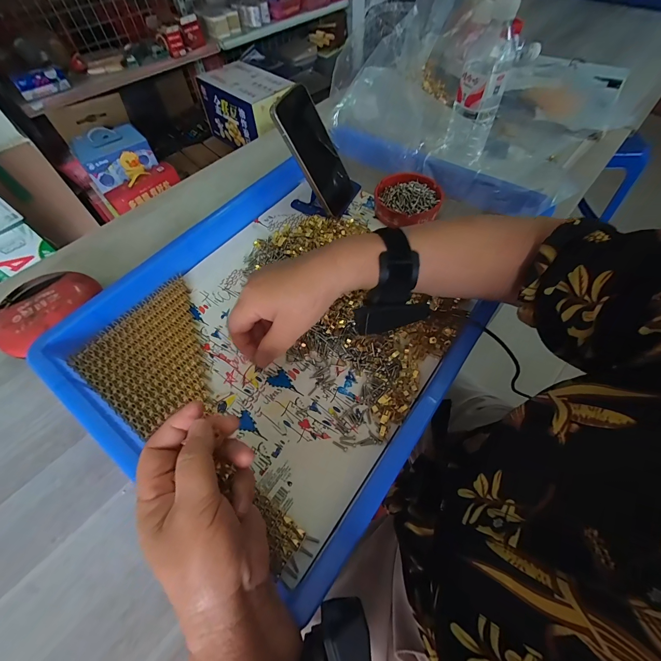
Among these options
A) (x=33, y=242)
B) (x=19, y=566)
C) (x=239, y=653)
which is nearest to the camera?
(x=239, y=653)

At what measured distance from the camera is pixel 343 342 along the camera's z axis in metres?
0.36

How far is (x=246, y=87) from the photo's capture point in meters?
1.45

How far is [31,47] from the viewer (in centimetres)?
133.5

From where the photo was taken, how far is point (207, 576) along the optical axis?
17.0 centimetres

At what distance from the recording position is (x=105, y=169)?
51.04 inches

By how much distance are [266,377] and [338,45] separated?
2.48 metres

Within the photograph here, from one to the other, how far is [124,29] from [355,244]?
2208 millimetres

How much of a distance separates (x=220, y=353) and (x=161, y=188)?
1.37 metres

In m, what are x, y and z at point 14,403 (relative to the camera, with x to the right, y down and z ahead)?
(-0.382, 0.088, 0.376)

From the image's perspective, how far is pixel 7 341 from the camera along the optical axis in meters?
0.38

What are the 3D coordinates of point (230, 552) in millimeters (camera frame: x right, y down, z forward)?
(-58, 127, 179)

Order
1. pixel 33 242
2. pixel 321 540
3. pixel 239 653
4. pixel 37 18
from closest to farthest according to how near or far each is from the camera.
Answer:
pixel 239 653 < pixel 321 540 < pixel 33 242 < pixel 37 18

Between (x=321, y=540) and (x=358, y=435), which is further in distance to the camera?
(x=358, y=435)

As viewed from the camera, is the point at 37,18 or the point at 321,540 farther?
the point at 37,18

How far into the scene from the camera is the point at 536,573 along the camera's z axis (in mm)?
196

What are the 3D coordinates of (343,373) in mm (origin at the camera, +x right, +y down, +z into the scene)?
(15, 47, 342)

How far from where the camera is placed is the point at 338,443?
0.30 metres

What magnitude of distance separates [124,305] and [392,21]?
587mm

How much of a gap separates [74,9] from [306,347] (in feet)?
7.06

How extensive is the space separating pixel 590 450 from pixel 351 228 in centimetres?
36.2

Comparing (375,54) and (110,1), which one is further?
(110,1)

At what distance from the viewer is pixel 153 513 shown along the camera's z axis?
18.7cm
